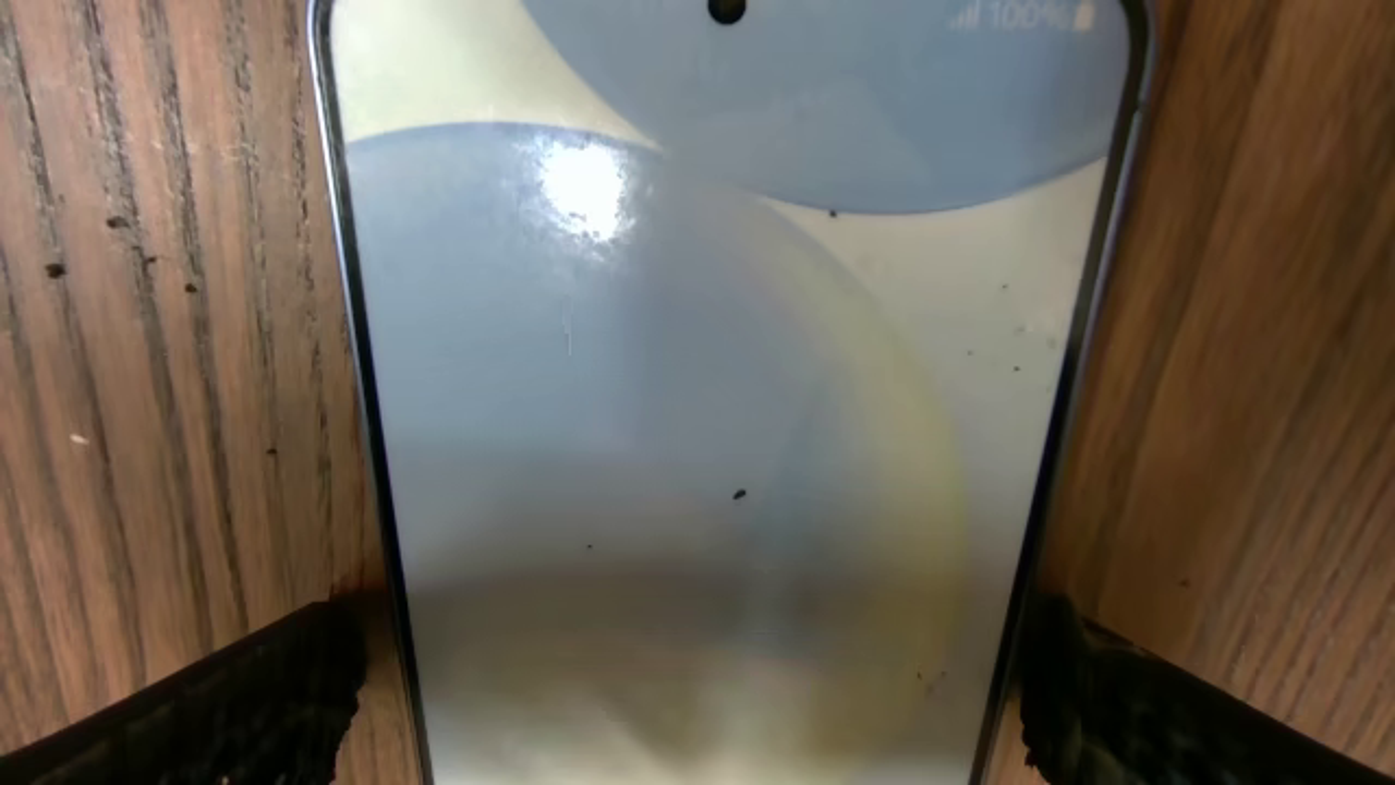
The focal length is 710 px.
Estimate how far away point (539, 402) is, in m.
0.080
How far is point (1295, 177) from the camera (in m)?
0.074
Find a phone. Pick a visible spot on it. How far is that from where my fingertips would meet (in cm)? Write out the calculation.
Where the fingertips would meet: at (692, 644), depth ≈ 9.5 cm
Phone: at (720, 393), depth ≈ 7.9 cm
Forward = object depth - fingertip depth = 7.9 - 9.5 = -1.6 cm
Right of the fingertips ≈ 0.3 cm
Down from the fingertips ≈ -3.4 cm
Total distance = √(forward² + right² + down²) = √((-1.6)² + 0.3² + (-3.4)²) = 3.8 cm
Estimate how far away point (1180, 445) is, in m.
0.085
